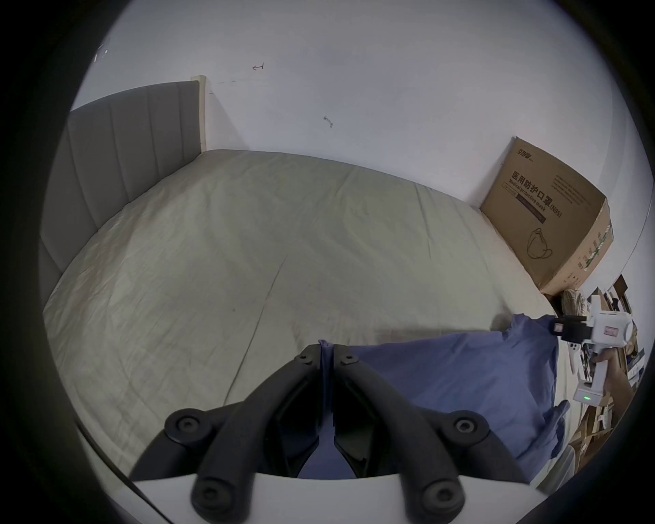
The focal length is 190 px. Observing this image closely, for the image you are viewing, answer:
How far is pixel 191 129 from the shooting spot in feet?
1.863

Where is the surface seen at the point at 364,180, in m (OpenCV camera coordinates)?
(0.135, -0.301, 0.664)

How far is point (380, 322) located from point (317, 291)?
10.4 centimetres

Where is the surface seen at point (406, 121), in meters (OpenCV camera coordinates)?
(0.343, -0.614, 0.651)

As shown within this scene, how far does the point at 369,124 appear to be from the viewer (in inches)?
26.95

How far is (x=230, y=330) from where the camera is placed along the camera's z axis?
22.0cm

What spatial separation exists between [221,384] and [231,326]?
7.7 cm

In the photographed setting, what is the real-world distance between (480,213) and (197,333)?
4.077 feet

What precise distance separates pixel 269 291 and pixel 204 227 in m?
0.214

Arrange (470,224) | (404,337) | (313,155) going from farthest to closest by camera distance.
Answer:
(313,155) → (470,224) → (404,337)

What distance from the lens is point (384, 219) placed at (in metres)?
0.484

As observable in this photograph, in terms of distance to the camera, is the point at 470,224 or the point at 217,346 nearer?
the point at 217,346

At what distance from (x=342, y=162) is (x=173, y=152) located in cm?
73.4

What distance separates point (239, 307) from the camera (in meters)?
0.245

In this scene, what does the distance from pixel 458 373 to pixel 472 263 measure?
0.346m

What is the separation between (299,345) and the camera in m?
0.227

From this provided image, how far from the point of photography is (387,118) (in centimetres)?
65.7

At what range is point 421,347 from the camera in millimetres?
242

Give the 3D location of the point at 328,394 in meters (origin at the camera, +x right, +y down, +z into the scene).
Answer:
(0.000, 0.069, 0.086)

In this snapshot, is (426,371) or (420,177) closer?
(426,371)

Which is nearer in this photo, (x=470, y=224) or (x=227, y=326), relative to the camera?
(x=227, y=326)

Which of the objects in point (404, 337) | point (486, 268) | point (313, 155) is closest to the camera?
point (404, 337)

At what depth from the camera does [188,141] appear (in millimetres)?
582
